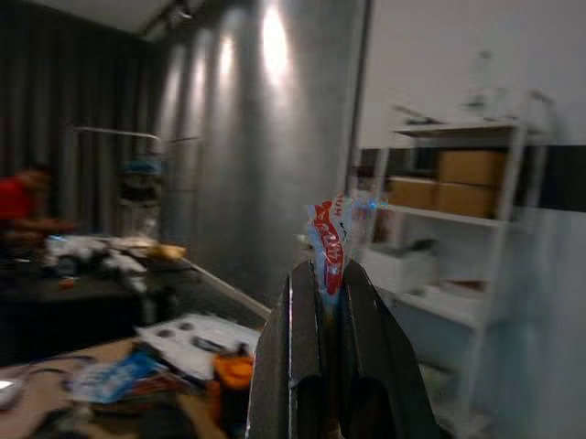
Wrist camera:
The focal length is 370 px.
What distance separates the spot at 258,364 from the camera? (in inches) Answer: The spot at 258,364 sits about 2.8 inches away.
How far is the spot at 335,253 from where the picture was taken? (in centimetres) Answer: Roughly 8.9 centimetres.
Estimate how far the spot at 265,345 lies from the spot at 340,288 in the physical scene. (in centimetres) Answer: It comes to 2.1 centimetres.
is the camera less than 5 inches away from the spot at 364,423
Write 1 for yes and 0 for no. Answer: 1
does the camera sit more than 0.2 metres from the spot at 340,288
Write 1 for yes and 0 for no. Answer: 0
